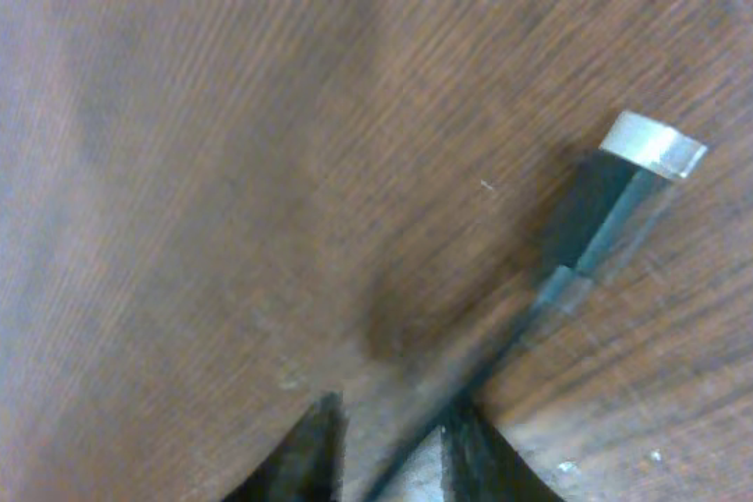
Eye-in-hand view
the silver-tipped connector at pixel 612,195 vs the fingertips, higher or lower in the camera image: Higher.
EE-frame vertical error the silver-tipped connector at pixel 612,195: 0.047 m up.
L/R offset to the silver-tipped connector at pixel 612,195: 0.038 m right.
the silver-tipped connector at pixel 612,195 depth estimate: 0.079 m.
